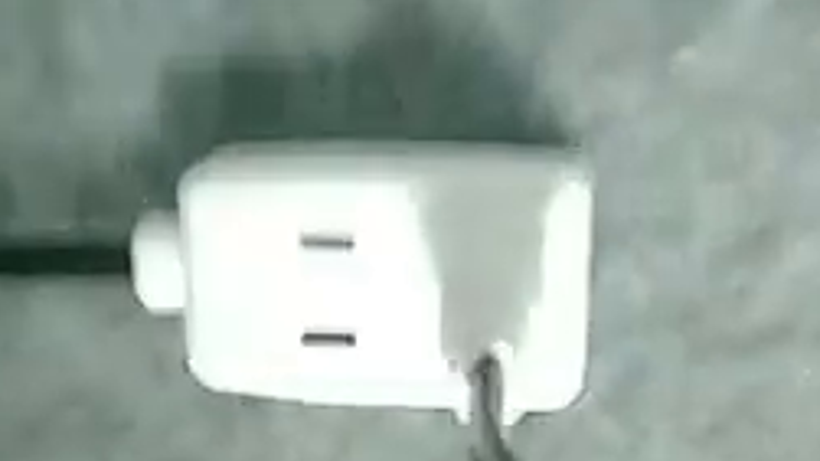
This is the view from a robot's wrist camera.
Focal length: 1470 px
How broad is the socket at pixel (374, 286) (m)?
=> 0.031 metres
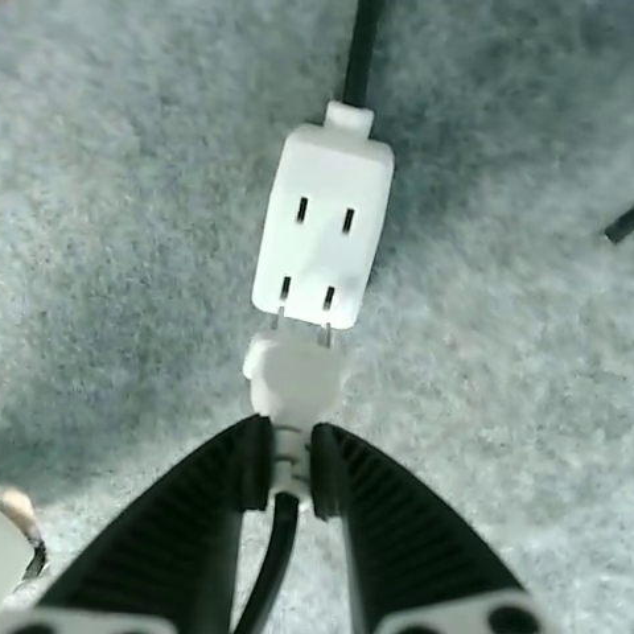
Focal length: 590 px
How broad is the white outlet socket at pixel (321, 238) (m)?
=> 0.029 metres
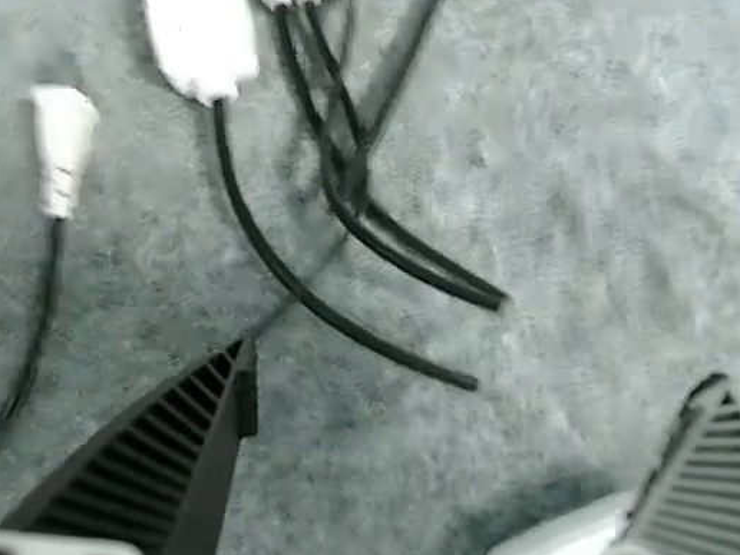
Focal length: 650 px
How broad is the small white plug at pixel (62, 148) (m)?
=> 0.018 metres
